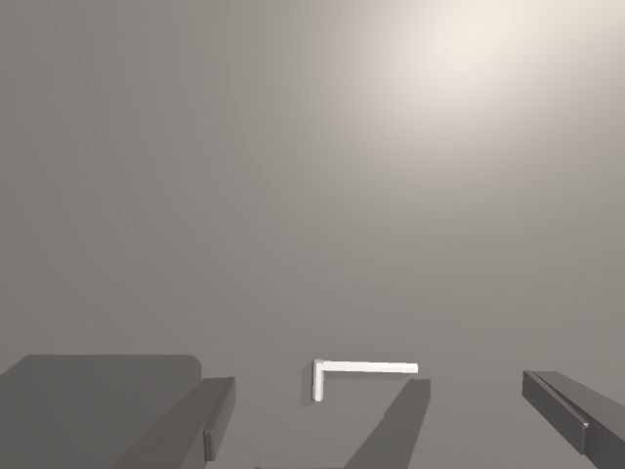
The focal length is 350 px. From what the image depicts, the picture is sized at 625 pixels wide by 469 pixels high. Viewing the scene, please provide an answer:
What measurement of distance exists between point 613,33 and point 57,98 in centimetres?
23.3

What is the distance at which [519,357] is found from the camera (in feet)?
0.530

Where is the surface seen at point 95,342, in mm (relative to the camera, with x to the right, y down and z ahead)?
(-98, 49, 159)

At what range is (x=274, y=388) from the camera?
162mm

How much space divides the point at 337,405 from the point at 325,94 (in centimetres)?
13.8

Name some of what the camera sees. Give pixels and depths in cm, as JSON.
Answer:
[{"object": "hex key", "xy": [354, 366], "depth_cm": 15.7}]

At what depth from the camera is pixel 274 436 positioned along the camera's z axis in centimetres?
16.5

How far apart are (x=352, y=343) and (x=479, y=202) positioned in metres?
0.083

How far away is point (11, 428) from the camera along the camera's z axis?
16.4 centimetres

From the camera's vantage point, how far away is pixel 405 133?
15.1 centimetres

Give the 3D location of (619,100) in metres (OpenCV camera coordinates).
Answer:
(0.130, -0.057, 0.150)

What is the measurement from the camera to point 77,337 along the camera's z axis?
15.9 cm

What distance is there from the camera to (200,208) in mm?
153

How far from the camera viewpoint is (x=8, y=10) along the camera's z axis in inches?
5.69

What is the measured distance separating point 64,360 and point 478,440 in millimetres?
193
